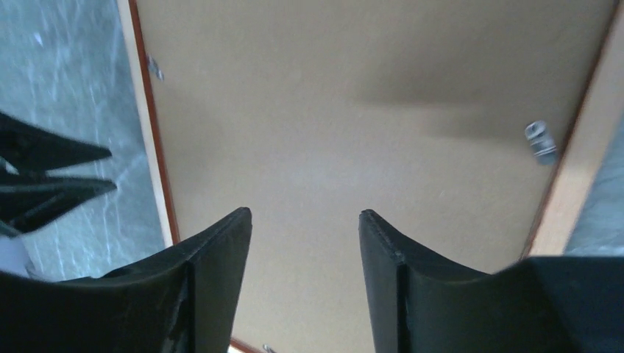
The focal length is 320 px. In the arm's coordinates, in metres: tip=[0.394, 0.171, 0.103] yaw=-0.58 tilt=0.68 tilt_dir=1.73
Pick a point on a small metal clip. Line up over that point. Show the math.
Small metal clip: at (540, 139)
Where the gripper would land: (369, 161)
Error right in the picture: about 0.093 m
Error up in the picture: about 0.028 m
Picture right, in the arm's axes = (cos(yaw), sin(yaw)) = (cos(-0.58), sin(-0.58)) = (0.836, -0.548)
Picture up, in the arm's axes = (-sin(yaw), cos(yaw)) = (0.548, 0.836)
Move = error right * picture right + error up * picture up = 0.093 * (0.836, -0.548) + 0.028 * (0.548, 0.836) = (0.093, -0.028) m
Goal = tip + move = (0.394, 0.171) + (0.093, -0.028) = (0.487, 0.143) m
Length of the move = sqrt(0.093^2 + (-0.028)^2) = 0.097 m
Already lined up (within 0.02 m)? 0.097 >= 0.02, so no
